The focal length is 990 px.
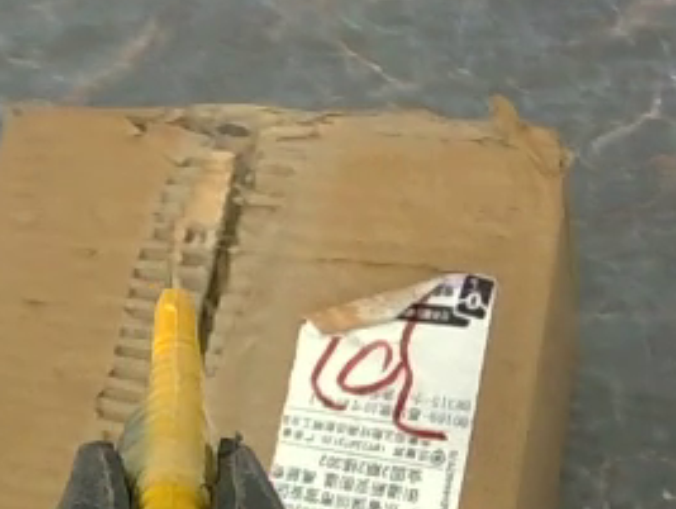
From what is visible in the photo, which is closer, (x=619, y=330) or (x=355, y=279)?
(x=355, y=279)

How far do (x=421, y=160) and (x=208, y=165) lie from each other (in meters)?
0.065

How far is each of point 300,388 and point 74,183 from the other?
10.6 cm

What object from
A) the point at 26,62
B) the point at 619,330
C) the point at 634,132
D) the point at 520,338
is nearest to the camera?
the point at 520,338

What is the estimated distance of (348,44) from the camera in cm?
55.1

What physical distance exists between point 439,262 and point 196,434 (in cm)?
15.8

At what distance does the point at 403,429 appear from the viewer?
262 mm

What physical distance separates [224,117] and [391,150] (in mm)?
57

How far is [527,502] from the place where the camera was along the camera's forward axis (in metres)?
0.280

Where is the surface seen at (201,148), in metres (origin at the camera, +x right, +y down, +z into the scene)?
(-0.043, -0.033, 0.313)

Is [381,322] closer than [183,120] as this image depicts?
Yes

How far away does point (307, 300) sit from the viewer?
0.284 metres

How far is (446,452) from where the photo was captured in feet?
0.844

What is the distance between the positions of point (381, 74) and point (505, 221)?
272 millimetres

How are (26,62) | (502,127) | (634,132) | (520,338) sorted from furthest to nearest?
(26,62) → (634,132) → (502,127) → (520,338)

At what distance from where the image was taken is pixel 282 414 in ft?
0.888

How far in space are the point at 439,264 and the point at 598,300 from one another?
20.2 centimetres

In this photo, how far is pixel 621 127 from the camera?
19.47 inches

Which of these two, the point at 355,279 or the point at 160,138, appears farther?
the point at 160,138

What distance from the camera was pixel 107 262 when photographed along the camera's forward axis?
30.3 centimetres

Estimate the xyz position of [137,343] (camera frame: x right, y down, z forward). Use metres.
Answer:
(-0.059, 0.026, 0.289)

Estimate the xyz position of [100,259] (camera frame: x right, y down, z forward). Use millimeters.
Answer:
(-74, 1, 304)

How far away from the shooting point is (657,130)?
490 millimetres
